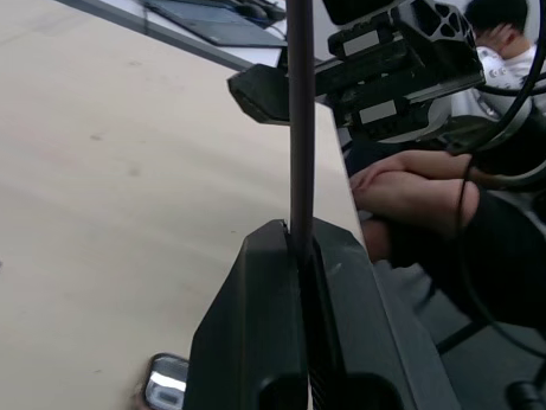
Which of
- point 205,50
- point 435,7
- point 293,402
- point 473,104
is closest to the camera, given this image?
point 293,402

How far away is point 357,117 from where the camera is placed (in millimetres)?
239

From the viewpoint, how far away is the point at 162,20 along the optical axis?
0.864 m

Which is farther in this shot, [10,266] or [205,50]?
[205,50]

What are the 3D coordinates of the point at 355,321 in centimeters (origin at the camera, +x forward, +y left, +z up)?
(6.3, -1.1, -1.6)

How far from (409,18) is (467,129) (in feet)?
0.424

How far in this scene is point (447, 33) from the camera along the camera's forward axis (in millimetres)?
222

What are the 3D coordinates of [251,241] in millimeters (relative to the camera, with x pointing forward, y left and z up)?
(80, 4, -6)

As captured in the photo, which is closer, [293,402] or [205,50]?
[293,402]

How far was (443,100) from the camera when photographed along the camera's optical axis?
240 mm

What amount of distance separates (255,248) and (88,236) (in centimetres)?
23.8

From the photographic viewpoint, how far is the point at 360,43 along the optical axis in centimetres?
23.4

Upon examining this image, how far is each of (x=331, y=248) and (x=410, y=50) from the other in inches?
6.97

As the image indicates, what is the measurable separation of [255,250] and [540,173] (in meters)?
0.359

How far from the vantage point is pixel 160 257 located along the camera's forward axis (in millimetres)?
296

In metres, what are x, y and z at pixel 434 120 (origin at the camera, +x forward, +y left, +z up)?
(0.239, -0.083, 0.044)

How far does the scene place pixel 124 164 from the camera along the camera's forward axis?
0.372 m

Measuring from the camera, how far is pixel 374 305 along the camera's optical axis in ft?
0.219

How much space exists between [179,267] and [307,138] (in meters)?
0.240

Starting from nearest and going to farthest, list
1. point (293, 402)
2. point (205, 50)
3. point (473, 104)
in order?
point (293, 402), point (473, 104), point (205, 50)

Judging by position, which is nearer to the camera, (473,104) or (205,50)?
(473,104)

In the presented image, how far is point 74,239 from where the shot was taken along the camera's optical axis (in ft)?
0.914

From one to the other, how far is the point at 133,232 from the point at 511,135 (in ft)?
0.926
